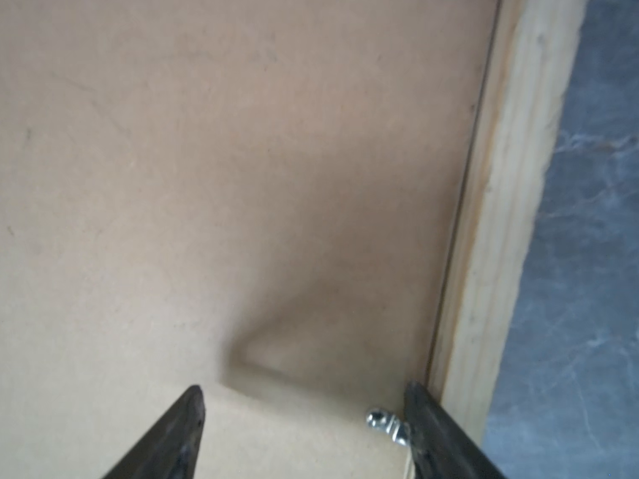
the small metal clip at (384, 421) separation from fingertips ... 31 millimetres
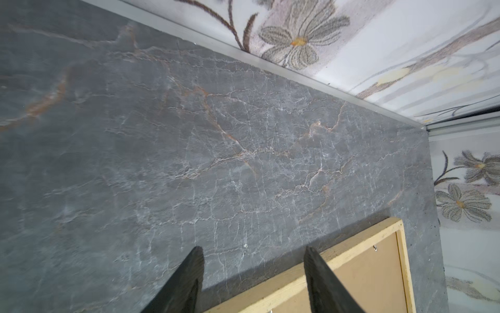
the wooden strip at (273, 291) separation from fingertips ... 115 millimetres
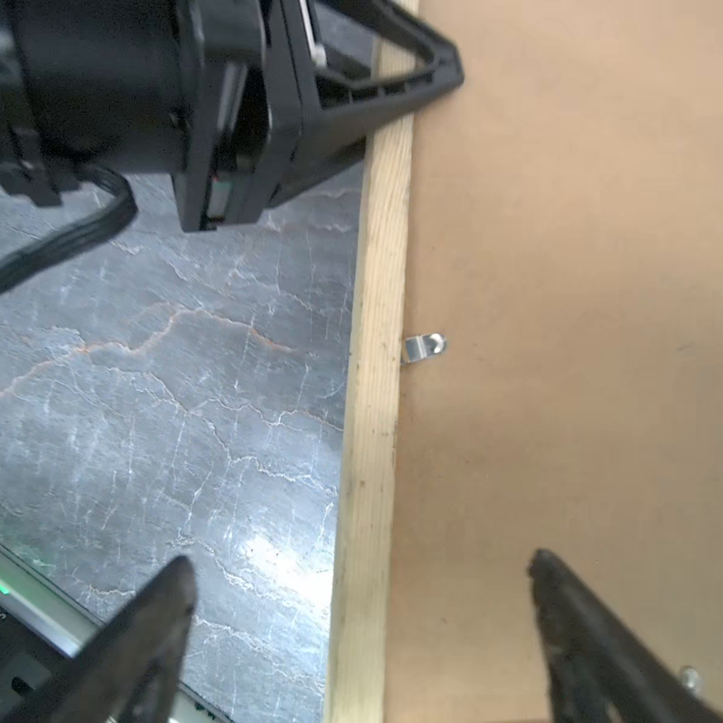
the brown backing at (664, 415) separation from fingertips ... 147 millimetres
